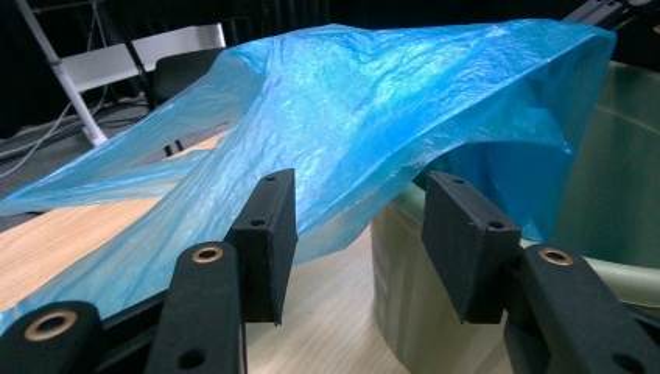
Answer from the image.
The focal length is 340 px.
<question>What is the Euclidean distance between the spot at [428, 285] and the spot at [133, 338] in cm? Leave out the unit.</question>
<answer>16.0</answer>
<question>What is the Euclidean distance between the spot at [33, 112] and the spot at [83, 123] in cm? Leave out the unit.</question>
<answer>23.2</answer>
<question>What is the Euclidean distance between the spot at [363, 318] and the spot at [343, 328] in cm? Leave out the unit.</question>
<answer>2.1</answer>
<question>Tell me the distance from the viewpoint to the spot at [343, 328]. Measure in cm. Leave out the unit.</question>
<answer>30.1</answer>
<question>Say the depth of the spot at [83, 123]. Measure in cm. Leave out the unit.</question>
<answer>171.7</answer>
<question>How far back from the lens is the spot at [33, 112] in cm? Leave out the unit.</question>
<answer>168.3</answer>
